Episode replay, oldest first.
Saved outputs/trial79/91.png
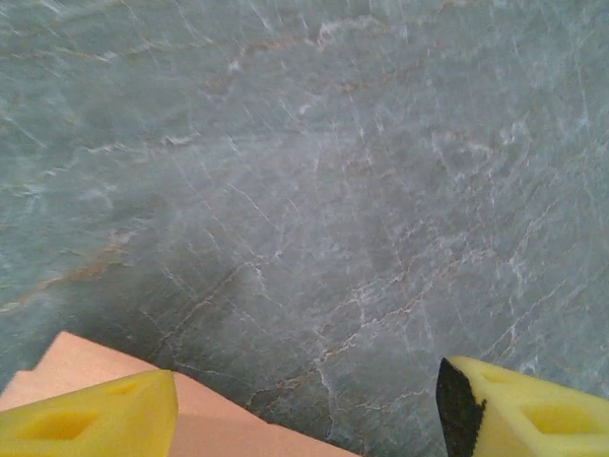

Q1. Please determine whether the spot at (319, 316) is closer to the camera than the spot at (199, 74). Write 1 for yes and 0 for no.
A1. 0

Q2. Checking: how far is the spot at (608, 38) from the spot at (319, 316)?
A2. Around 294 mm.

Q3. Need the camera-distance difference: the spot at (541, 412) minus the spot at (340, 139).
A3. Around -139 mm.

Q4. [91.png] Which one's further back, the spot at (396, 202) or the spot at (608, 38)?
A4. The spot at (608, 38).

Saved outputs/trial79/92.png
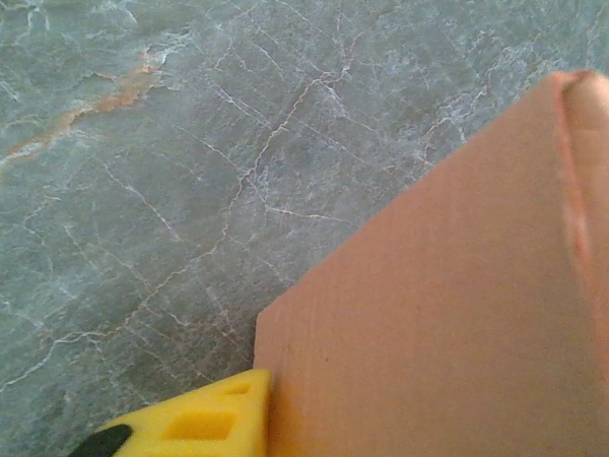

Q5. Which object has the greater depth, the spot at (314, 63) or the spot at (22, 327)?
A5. The spot at (314, 63).

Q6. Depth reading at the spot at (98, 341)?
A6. Around 104 mm.

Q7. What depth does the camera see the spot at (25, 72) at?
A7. Around 112 mm.

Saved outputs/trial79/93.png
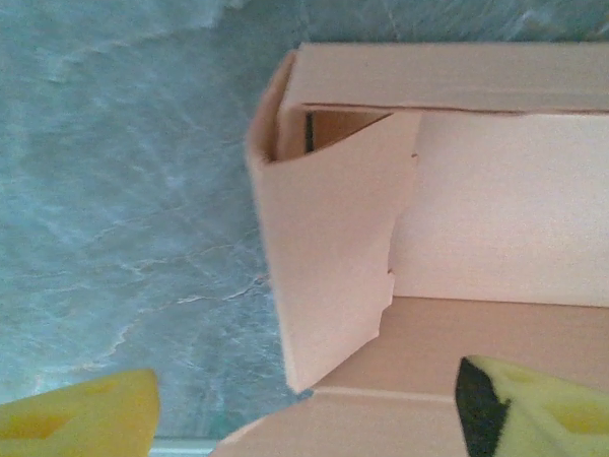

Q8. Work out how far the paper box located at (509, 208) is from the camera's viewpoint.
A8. Around 127 mm.

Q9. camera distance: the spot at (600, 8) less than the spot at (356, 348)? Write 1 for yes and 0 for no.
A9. 1

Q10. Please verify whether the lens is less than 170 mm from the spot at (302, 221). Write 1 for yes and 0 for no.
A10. 1

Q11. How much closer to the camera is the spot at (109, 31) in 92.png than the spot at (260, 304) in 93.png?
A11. 56 mm.

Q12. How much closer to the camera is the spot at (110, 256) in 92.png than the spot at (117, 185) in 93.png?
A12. 28 mm.

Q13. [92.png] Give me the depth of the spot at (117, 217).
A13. Around 113 mm.

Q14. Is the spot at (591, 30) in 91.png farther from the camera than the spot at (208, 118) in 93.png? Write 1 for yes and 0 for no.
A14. 1

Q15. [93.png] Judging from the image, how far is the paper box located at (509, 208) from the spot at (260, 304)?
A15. Around 108 mm.

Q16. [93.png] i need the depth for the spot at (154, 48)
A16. Around 102 mm.

